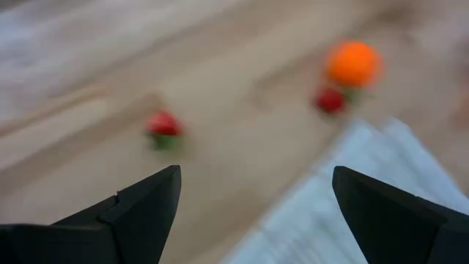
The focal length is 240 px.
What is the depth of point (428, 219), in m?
0.061
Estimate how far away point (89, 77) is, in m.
0.256
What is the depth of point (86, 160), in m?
0.239
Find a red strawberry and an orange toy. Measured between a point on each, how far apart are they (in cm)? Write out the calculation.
Red strawberry: pixel (163, 125), depth ≈ 22.7 cm
Orange toy: pixel (354, 61), depth ≈ 25.3 cm
Offset in the image plane ≈ 20.8 cm
Depth offset = 25.3 - 22.7 = 2.6 cm
Distance = sqrt(offset in the image plane^2 + depth offset^2) = sqrt(20.8^2 + 2.6^2) = 21.0 cm
